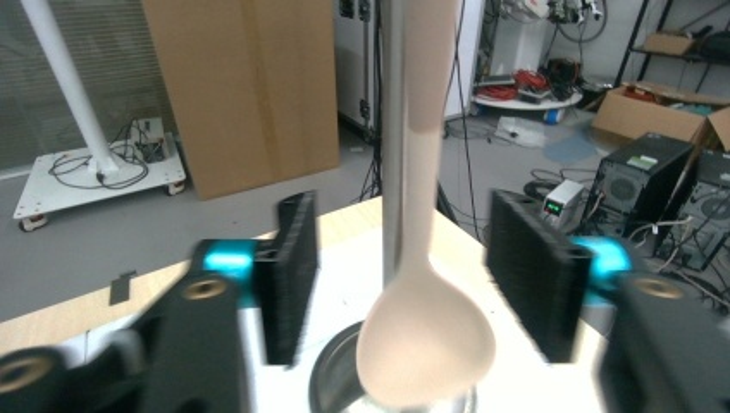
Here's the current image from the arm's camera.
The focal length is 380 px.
The camera is separated from point x=656, y=33 by 237 cm.
Point x=529, y=110 sits 266 cm from the camera.
From the lens, point x=219, y=284 is about 6 cm away.
The distance between the lens and point x=224, y=286 is 6 cm.
Ranking point x=591, y=43 and point x=198, y=85 by depth, the farther comes out as point x=591, y=43.
The camera sees point x=644, y=78 at a depth of 261 cm.
The distance of point x=591, y=43 from point x=224, y=286 is about 341 cm.
